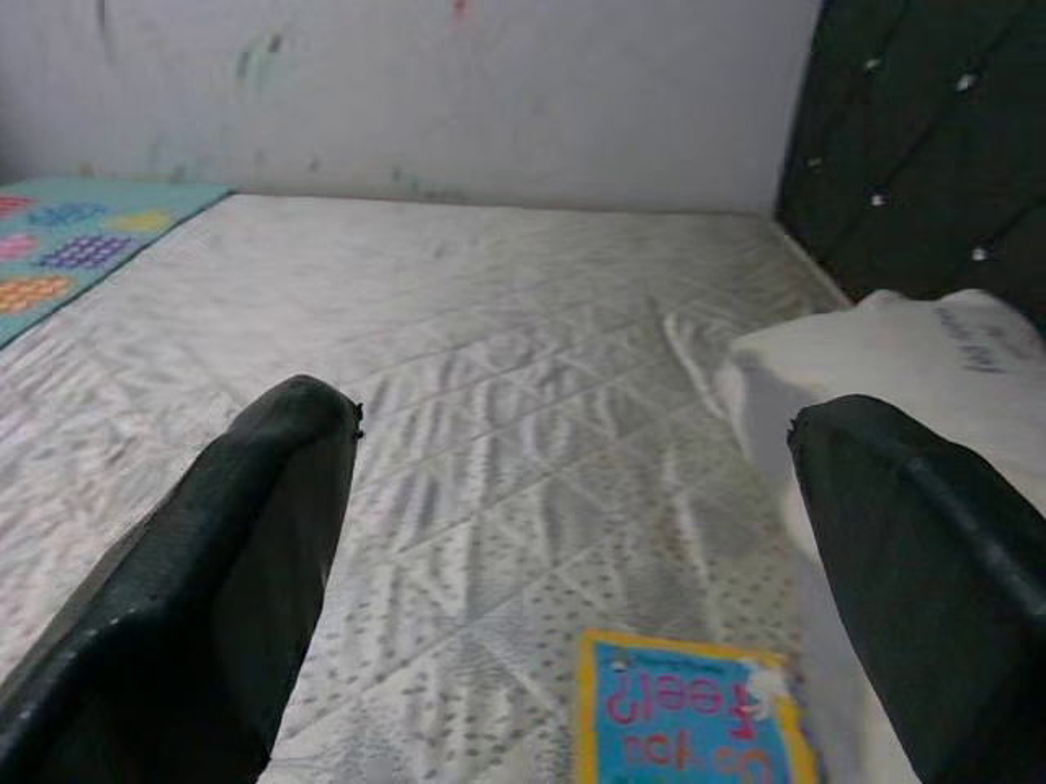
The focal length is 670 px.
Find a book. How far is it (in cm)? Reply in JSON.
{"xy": [687, 712], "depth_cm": 49.1}
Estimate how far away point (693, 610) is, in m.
0.57
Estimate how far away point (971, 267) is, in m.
0.83
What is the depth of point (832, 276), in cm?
117.9
